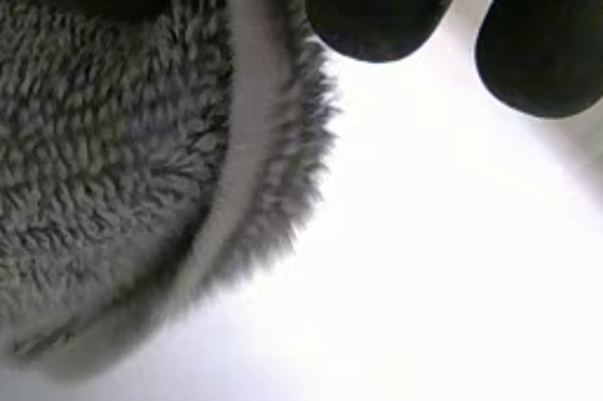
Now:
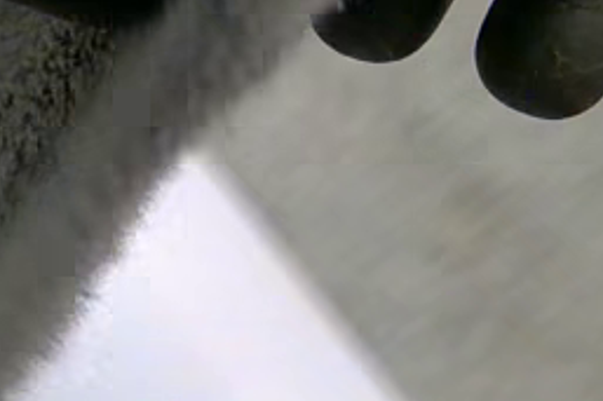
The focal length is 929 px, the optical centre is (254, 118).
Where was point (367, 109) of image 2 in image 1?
out of view
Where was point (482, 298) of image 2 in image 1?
out of view
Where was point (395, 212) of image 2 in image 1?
out of view
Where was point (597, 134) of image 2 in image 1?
out of view
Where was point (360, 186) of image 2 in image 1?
out of view
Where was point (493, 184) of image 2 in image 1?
out of view
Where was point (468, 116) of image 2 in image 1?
out of view
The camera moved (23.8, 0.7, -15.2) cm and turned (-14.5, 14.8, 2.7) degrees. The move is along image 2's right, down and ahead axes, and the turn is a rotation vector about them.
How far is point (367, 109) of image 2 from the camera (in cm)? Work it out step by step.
Same point in image 1: out of view, so can't triangulate
Depth ≈ 72.8 cm
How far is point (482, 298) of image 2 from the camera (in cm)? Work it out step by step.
Same point in image 1: out of view, so can't triangulate
Depth ≈ 71.9 cm
